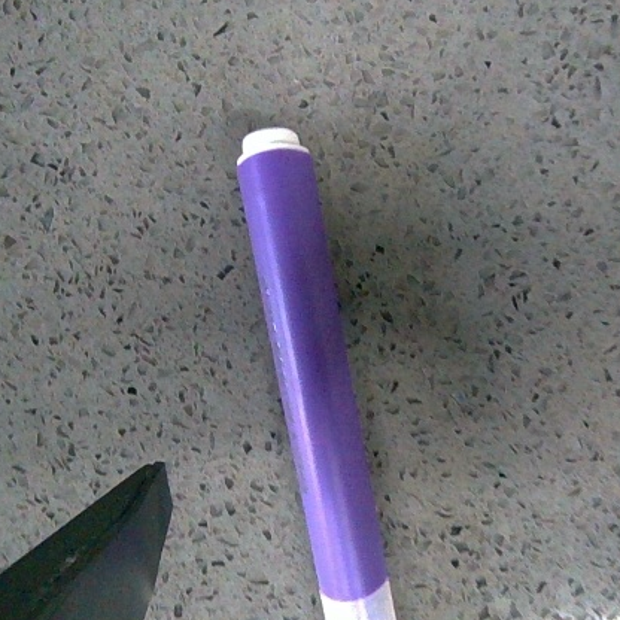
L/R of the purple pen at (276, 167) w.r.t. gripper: left
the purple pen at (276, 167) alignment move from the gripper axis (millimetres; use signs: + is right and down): -23, -44
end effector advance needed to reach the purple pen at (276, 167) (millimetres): 44
